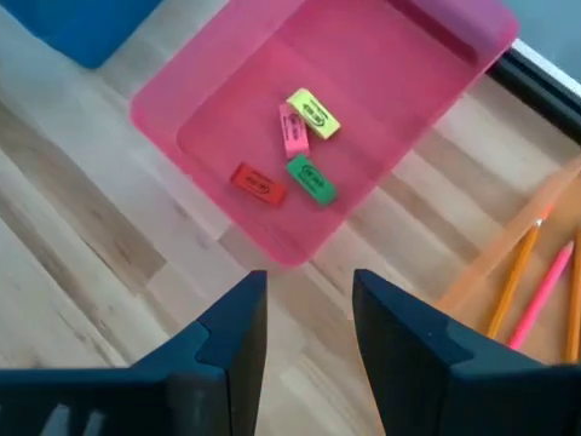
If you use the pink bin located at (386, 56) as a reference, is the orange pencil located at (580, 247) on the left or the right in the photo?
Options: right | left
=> right
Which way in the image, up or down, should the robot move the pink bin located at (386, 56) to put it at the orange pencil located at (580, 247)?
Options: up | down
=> down
